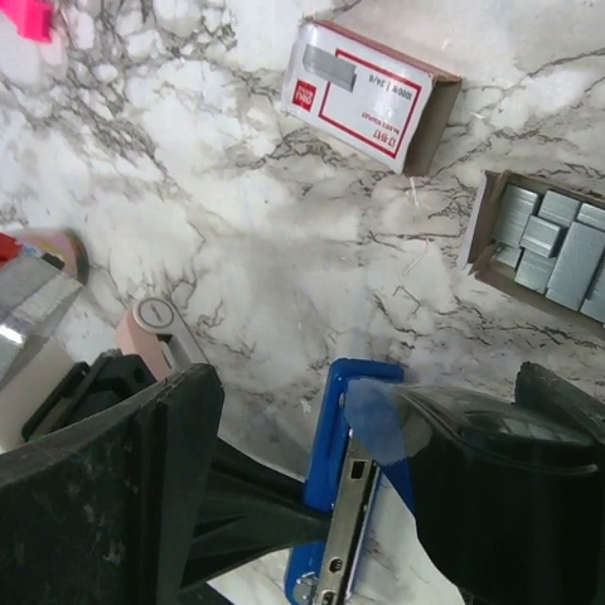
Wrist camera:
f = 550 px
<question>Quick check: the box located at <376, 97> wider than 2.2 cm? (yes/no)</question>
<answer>yes</answer>
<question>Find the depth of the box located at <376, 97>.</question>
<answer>20.1 cm</answer>
